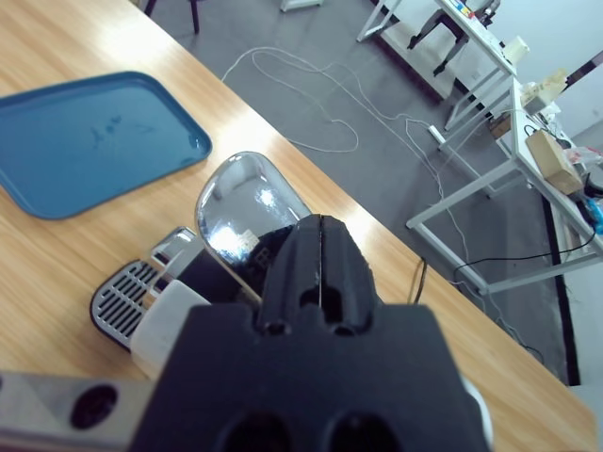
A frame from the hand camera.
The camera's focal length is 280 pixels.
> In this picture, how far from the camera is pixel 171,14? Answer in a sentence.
By my estimate, pixel 171,14 is 1.65 meters from the camera.
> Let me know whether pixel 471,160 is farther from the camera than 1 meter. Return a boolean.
True
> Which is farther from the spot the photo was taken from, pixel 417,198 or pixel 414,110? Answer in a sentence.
Comparing pixel 417,198 with pixel 414,110, the object at greater depth is pixel 414,110.
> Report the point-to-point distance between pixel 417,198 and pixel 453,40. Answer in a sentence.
The straight-line distance between pixel 417,198 and pixel 453,40 is 2.46 meters.
